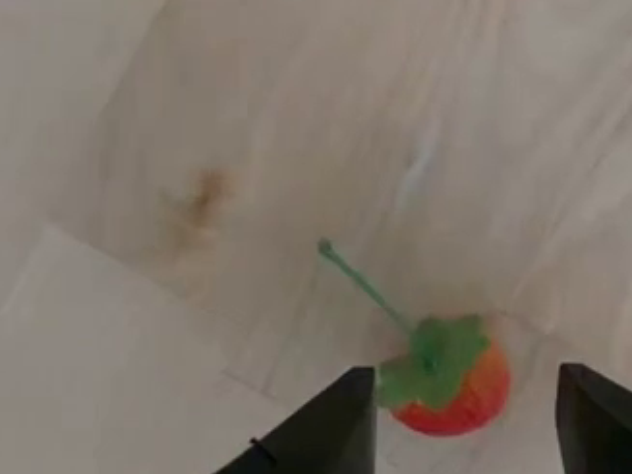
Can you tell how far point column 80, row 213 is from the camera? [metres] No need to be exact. 0.14 metres
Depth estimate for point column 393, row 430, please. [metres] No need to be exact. 0.14 metres
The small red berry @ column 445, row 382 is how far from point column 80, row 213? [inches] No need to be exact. 3 inches
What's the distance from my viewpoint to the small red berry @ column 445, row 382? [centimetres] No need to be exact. 14 centimetres
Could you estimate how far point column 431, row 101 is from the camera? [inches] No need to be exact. 5 inches
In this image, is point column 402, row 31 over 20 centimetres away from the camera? No
